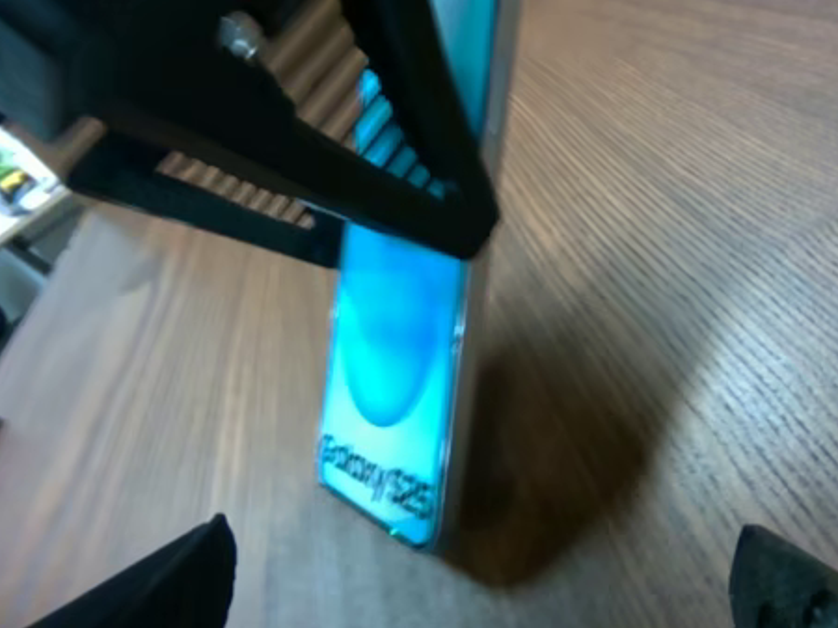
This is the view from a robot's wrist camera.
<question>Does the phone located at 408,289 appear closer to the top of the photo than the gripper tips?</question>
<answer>yes</answer>
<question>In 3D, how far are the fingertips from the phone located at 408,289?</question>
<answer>0.078 m</answer>
